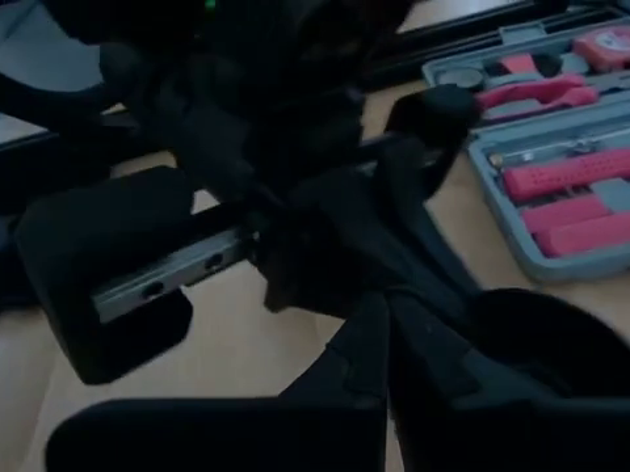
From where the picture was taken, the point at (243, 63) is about 14.3 cm away.
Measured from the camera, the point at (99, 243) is 10.3 cm away.
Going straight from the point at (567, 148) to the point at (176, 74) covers 25.4 cm.
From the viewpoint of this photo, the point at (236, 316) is 27.8 cm away.
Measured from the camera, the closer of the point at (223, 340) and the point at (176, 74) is the point at (176, 74).
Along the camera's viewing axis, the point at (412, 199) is 14.6 cm out.
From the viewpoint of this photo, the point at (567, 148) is 28.0 cm away.
